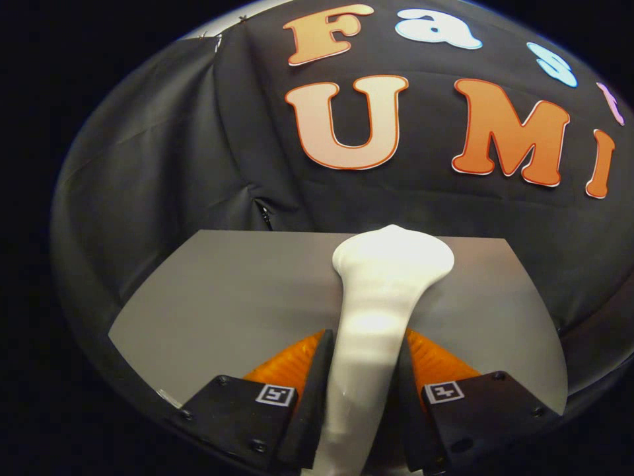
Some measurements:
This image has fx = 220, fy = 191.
Of the surface at column 290, row 154 and the surface at column 430, row 160, which has the smaller depth? -> The surface at column 430, row 160.
please estimate depth for the surface at column 287, row 147
I need it in cm. No need to be exact. -> 68 cm.
Find the depth of the surface at column 445, row 199. I need it in cm. No need to be exact. -> 50 cm.
What depth does the camera see the surface at column 204, row 126 at, in cm? No need to be exact. -> 59 cm.
At what distance from the camera does the surface at column 446, row 330 appear, in cm? No need to be exact. -> 13 cm.
For the log: distance between the surface at column 445, row 199 and the surface at column 287, row 147, in cm? No need to be exact. -> 54 cm.
What's the distance from my viewpoint to the surface at column 505, row 116, in cm? No need to be exact. -> 29 cm.
